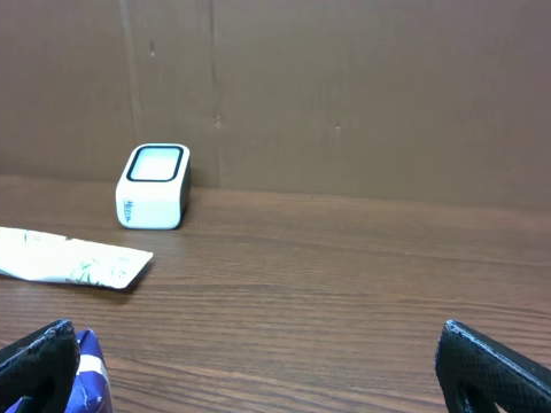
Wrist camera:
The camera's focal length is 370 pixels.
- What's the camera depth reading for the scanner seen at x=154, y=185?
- It's 50.3cm away.
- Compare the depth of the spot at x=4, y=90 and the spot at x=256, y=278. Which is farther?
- The more distant is the spot at x=4, y=90.
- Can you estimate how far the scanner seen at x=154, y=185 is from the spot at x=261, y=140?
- 19.9cm or so.
